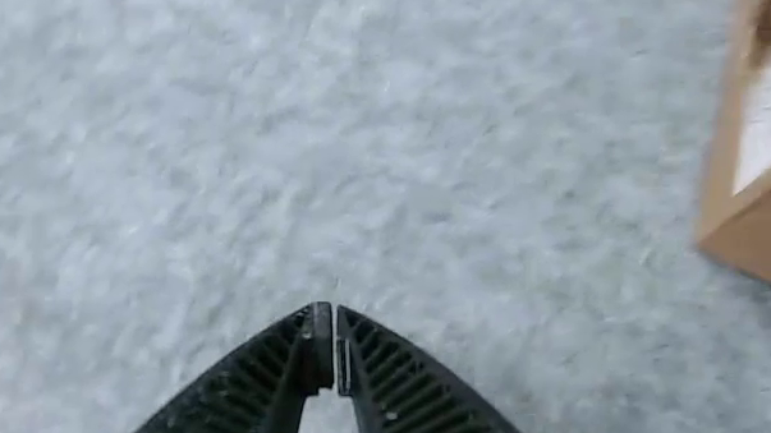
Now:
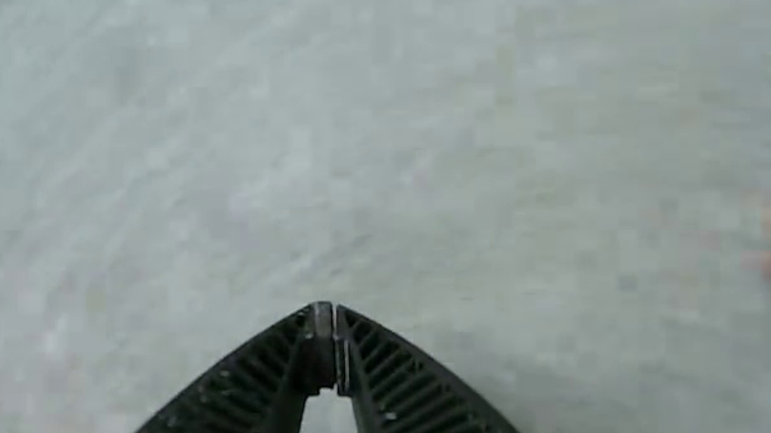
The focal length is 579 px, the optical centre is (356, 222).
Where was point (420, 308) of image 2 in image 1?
hidden
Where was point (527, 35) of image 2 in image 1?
[401, 30]
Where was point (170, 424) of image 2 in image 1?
on the gripper
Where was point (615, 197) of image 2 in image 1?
[529, 193]
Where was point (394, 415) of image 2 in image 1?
on the gripper
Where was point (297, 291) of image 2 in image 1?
[149, 375]
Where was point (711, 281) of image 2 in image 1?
[658, 273]
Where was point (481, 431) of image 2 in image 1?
on the gripper
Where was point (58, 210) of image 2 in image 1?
out of view
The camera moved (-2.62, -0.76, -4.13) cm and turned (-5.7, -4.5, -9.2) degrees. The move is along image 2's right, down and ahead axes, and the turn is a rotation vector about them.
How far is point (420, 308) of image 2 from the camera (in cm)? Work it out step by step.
In image 1: hidden, so can't triangulate
Depth ~ 20.4 cm
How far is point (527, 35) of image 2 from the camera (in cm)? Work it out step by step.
In image 1: (401, 30)
Lens distortion: small
Corrected for the turn = (401, 30) rotated by (5.7, 4.5, 9.2) degrees = (486, -25)
Disparity in y = -25 - 35 = -60 px
Pixels from centre = -25 - 222 = -247 px
Depth = (focal length * move down - pixels from centre * move ahead) / disparity = (579 * (-0.76) - (-247) * (-4.13)) / (-60) = (-440.04 - 1020.11) / (-60) = -1460.15 / (-60) = 24.3 cm
